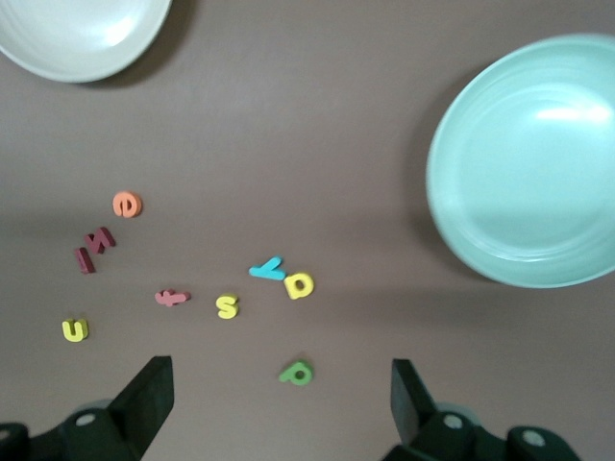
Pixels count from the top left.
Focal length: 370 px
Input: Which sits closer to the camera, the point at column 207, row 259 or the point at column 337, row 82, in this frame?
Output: The point at column 337, row 82
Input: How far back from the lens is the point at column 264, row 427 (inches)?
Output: 16.4in
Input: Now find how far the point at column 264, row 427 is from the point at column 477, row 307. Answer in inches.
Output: 10.4in
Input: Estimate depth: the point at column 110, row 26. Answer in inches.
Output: 13.1in
